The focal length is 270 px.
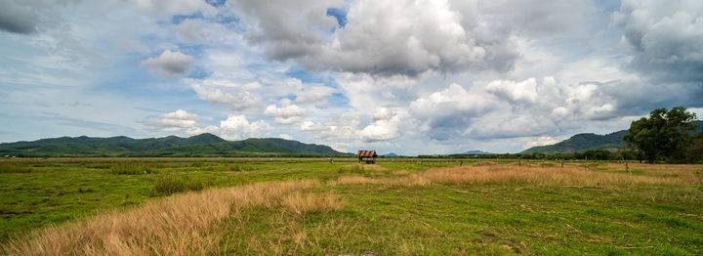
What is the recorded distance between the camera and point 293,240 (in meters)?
5.75

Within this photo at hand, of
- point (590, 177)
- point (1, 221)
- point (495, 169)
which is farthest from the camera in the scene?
point (495, 169)

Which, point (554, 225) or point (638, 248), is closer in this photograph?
point (638, 248)

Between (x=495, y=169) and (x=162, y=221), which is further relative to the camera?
(x=495, y=169)

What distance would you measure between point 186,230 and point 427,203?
8.00m

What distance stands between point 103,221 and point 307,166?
37890 millimetres

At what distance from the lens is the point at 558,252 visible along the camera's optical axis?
521 centimetres

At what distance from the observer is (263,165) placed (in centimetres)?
5178

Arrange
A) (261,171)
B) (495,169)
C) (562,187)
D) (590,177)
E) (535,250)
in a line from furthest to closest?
1. (261,171)
2. (495,169)
3. (590,177)
4. (562,187)
5. (535,250)

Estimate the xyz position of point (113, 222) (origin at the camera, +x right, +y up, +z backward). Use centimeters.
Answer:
(-578, -229, -668)

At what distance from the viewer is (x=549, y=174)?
19328mm

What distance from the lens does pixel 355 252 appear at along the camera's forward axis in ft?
16.5

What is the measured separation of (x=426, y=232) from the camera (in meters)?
6.39

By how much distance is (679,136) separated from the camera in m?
48.8

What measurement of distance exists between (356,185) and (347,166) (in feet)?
58.8

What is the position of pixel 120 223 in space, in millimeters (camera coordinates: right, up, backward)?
(-5665, -2335, -6742)

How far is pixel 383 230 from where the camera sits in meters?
6.60

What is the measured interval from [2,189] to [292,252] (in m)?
22.0

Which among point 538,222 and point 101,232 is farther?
point 538,222

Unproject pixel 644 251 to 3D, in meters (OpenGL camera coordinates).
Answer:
(5.69, -2.39, -5.33)

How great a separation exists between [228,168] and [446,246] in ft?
119

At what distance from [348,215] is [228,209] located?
3.53m

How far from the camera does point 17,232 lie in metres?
7.81
